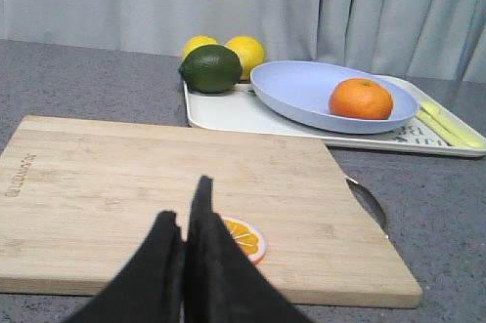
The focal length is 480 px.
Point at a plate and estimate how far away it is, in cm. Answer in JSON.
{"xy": [295, 90], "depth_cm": 73.1}
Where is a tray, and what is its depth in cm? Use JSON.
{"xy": [237, 110], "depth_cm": 63.8}
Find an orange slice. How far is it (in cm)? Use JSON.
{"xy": [252, 242], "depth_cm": 35.9}
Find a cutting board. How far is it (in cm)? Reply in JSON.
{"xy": [69, 200], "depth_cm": 38.8}
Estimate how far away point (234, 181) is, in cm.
44.3
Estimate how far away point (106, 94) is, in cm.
64.4
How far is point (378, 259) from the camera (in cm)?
36.6
